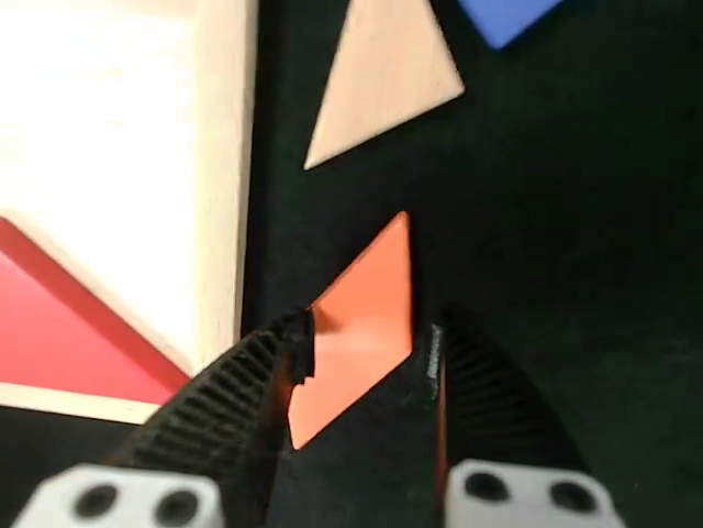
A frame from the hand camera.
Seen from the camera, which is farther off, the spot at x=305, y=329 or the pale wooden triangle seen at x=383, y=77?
the spot at x=305, y=329
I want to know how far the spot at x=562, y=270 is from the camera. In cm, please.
approximately 12.2 cm
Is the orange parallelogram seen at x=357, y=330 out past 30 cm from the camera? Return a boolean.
false
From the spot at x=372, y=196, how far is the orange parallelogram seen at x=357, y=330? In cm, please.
approximately 3.4 cm
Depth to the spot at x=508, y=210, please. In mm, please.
approximately 115 mm
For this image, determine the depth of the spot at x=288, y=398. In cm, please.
approximately 11.3 cm
